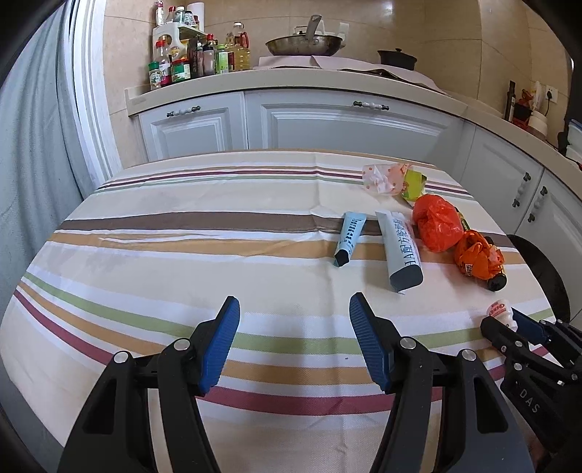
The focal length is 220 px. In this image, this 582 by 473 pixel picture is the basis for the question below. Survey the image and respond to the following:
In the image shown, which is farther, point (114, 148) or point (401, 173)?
point (114, 148)

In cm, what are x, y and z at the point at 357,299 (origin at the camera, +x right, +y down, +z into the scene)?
(3.2, 2.8, 10.7)

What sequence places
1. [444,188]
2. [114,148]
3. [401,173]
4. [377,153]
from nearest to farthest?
[401,173]
[444,188]
[114,148]
[377,153]

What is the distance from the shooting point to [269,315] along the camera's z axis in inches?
6.00

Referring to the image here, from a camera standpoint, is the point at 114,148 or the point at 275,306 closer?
the point at 275,306

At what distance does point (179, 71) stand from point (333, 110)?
530 mm

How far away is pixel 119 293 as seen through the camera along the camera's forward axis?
156mm

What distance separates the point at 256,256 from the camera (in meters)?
0.196

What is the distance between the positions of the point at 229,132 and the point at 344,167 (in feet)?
1.526

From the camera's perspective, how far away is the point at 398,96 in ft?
1.768

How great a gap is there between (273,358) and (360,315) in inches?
2.56

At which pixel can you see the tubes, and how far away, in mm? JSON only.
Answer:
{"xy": [400, 247], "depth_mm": 166}

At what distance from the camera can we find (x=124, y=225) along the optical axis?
9.25 inches

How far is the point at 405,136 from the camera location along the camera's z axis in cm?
64.8

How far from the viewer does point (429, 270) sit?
0.599 ft

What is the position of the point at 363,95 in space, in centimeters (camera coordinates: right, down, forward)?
(21.4, -46.2, 55.7)

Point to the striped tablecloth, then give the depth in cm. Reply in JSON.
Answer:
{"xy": [181, 254], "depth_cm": 19.6}

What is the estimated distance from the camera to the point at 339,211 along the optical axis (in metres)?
0.251

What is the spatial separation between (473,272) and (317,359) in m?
0.164
